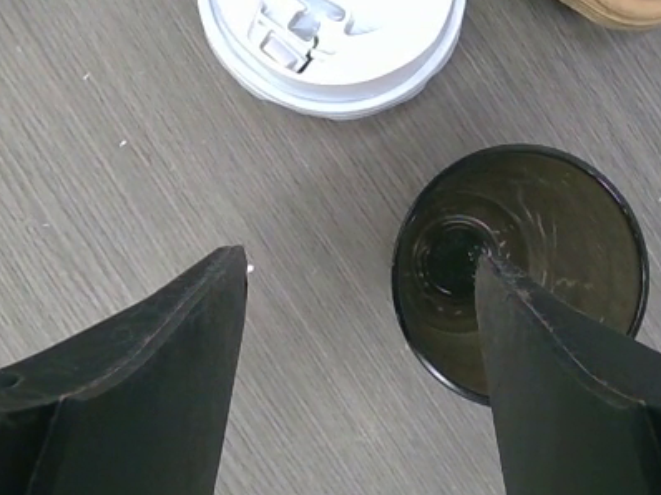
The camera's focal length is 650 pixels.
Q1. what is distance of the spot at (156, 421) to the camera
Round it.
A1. Around 9cm.

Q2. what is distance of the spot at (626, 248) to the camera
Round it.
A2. Around 22cm.

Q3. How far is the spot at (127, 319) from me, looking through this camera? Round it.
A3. Around 10cm.

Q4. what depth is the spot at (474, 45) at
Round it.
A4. Around 30cm.

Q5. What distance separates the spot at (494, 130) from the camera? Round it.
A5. Around 30cm.

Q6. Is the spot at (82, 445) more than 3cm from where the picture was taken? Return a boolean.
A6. True

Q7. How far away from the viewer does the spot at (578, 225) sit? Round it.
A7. Around 24cm.

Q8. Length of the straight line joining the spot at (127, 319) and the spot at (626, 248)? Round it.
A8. Around 17cm.

